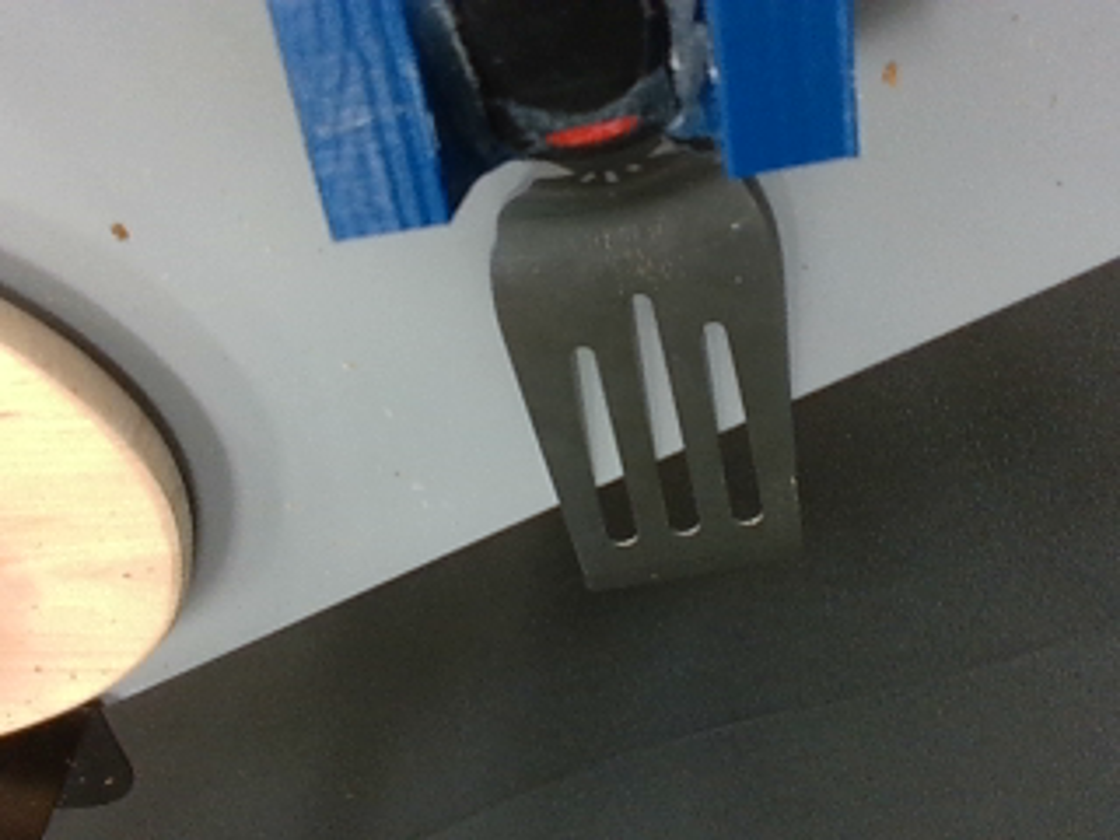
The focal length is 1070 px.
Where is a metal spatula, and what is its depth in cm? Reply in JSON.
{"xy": [638, 260], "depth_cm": 15.3}
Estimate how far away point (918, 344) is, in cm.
16.8
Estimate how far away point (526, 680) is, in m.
0.378
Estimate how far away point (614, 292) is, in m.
0.157
